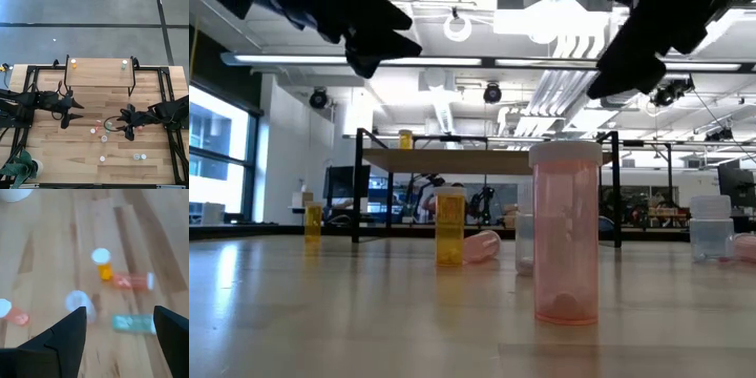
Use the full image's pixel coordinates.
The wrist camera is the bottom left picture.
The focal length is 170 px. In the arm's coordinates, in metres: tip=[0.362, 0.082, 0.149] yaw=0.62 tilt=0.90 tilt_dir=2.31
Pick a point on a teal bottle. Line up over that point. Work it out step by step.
Teal bottle: at (133, 322)
Spot straight below the gripper: (130, 351)
Error right in the picture ≈ 0.007 m
Error up in the picture ≈ 0.041 m
Picture right, in the arm's axes = (cos(yaw), sin(yaw)) = (cos(0.62), sin(0.62)) = (0.814, 0.581)
Picture up, in the arm's axes = (-sin(yaw), cos(yaw)) = (-0.581, 0.814)
Move = error right * picture right + error up * picture up = 0.007 * (0.814, 0.581) + 0.041 * (-0.581, 0.814) = (-0.018, 0.037) m
New position = tip + move = (0.362, 0.082) + (-0.018, 0.037) = (0.344, 0.119) m
Length of the move = sqrt((-0.018)^2 + 0.037^2) = 0.041 m
Lined up already (within 0.02 m)? 0.041 >= 0.02, so no
